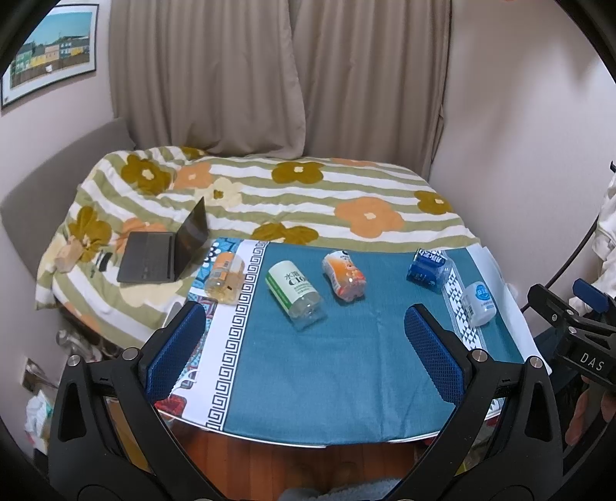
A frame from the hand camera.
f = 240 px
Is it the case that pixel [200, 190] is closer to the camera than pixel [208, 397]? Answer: No
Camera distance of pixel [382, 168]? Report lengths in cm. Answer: I'd estimate 131.9 cm.
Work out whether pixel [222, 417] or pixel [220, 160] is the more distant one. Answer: I'd go with pixel [220, 160].
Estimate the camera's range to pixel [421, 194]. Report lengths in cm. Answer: That's 113.4 cm.
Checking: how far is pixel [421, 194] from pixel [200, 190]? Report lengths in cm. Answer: ~112.6 cm
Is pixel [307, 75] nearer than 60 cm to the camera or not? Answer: No
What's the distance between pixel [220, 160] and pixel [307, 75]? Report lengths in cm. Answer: The distance is about 70.5 cm.
